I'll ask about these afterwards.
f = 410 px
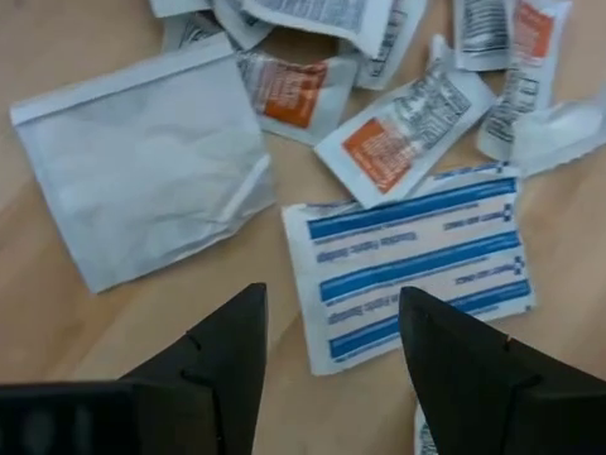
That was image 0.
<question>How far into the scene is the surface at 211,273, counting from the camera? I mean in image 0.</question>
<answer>Its depth is about 13.8 cm.</answer>
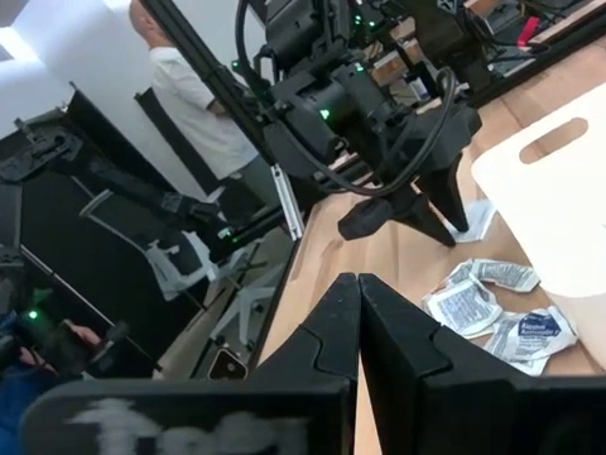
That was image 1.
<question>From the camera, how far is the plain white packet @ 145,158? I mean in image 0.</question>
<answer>Its depth is about 12.5 cm.</answer>
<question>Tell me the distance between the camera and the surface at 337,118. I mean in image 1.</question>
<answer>Around 33.0 cm.</answer>
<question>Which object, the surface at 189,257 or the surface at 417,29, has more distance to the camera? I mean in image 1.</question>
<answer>I think the surface at 189,257.</answer>
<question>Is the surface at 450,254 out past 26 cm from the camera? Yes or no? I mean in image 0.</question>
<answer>No.</answer>
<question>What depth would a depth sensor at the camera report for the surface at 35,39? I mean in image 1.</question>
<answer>The surface at 35,39 sits about 356.5 cm away.</answer>
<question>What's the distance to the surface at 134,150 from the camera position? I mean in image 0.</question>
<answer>Somewhere near 12.5 cm.</answer>
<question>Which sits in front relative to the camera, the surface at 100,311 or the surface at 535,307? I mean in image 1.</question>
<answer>That's the surface at 535,307.</answer>
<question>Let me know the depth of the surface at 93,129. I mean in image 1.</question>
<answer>It's 315.6 cm away.</answer>
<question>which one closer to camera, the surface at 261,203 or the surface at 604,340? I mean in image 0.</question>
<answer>Should be the surface at 261,203.</answer>
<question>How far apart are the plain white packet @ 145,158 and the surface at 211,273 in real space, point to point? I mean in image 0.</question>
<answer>Around 4.3 cm.</answer>
